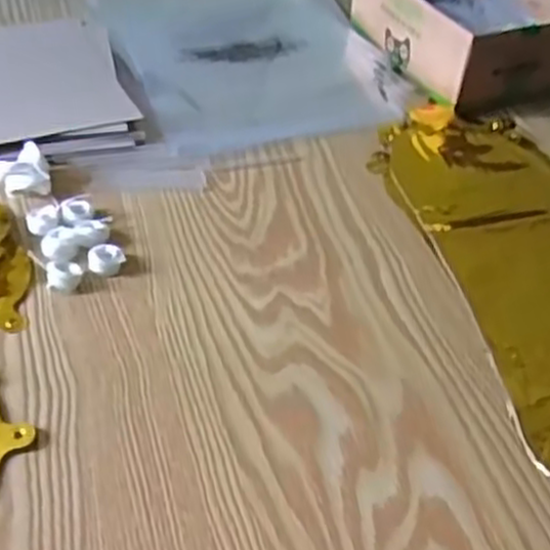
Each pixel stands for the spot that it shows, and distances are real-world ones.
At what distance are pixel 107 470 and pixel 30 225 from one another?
20.4 cm

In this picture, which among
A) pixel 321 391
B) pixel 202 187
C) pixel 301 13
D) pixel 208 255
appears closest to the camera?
pixel 321 391

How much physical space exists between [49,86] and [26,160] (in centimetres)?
14.0

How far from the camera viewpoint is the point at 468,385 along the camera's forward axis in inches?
17.77

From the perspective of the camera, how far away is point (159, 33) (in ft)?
2.422

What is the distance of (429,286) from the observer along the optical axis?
1.694 feet

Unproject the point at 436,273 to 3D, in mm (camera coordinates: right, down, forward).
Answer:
(111, 0, 525)

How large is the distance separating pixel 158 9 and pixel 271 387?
0.466m

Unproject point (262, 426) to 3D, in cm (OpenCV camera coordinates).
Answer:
(-0.7, 8.4, 42.2)

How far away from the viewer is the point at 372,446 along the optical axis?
41.5 cm

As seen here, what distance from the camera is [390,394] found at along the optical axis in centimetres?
44.2

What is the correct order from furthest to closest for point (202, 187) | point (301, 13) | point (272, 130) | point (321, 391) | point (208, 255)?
point (301, 13) → point (272, 130) → point (202, 187) → point (208, 255) → point (321, 391)

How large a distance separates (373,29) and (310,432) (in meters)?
0.474

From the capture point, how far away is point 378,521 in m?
0.379

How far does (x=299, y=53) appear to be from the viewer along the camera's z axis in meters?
0.741

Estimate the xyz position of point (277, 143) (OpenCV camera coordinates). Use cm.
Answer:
(0.3, -10.4, 64.1)

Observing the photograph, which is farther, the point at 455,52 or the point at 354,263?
the point at 455,52

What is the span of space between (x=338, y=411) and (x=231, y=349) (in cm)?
7.7

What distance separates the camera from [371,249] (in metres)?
0.545

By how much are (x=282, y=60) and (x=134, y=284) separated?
1.041ft

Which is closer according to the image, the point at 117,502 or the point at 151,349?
the point at 117,502

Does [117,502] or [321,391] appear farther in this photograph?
[321,391]

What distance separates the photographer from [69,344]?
18.22 inches
